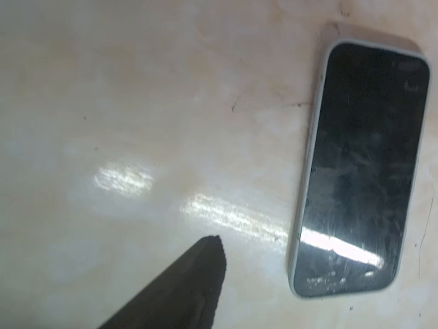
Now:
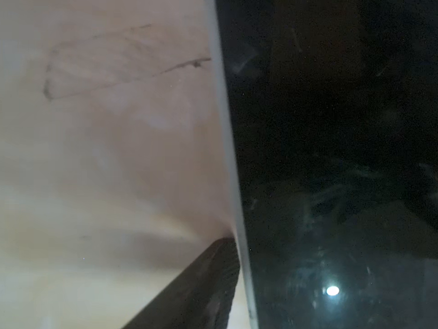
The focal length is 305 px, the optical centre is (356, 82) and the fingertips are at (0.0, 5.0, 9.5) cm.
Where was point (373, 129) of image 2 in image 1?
[369, 141]
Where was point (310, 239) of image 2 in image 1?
[333, 196]
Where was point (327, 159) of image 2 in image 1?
[350, 152]
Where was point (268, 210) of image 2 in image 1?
[321, 171]
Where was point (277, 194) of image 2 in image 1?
[325, 168]
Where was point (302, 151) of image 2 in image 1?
[340, 147]
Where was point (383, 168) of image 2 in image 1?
[371, 160]
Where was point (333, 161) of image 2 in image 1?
[352, 154]
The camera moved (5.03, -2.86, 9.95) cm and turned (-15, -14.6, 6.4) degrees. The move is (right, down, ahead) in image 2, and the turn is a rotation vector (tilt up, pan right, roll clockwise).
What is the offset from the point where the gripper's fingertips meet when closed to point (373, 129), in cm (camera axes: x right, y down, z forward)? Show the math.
Same point in image 1: (369, 141)
Lens distortion: small
Corrected for the turn = (369, 141) rotated by (15, 14.6, -6.4) degrees = (451, 55)
Parallax in x = 451 − 373 = 78 px
Pixels from centre = 451 − 356 = 95 px
Depth = (focal length × move right − pixels from centre × move ahead) ÷ parallax = (305 × 5.03 − 95 × 9.95) ÷ 78 = (1534.15 − 945.25) ÷ 78 = 588.9 ÷ 78 = 7.5 cm
Right of the camera = (x − centre x) × depth ÷ focal length = (373 − 356) × 7.5 ÷ 305 = 0.4 cm
Down from the camera = (y − centre y) × depth ÷ focal length = (129 − 82) × 7.5 ÷ 305 = 1.2 cm
Offset = (right, down, depth) − fingertips = (0.4, 1.2, 7.5) − (0.0, 5.0, 9.5) = (0.4, -3.8, -2.0) cm
Between the fingers? no
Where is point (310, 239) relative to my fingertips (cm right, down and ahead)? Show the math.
Same point in image 1: (333, 196)
Lens distortion: small
Corrected for the turn = (333, 196) rotated by (15, 14.6, -6.4) degrees = (419, 110)
Parallax in y = 110 − 239 = -129 px
Pixels from centre = 110 − 82 = 28 px
Depth = (focal length × move down − pixels from centre × move ahead) ÷ parallax = (305 × (-2.86) − 28 × 9.95) ÷ (-129) = (-872.3 − 278.6) ÷ (-129) = -1150.9 ÷ (-129) = 8.9 cm
Right of the camera ≈ -1.4 cm
Down from the camera ≈ 4.3 cm
Offset = (right, down, depth) − fingertips = (-1.4, 4.3, 8.9) − (0.0, 5.0, 9.5) = (-1.4, -0.7, -0.6) cm
Between the fingers? yes
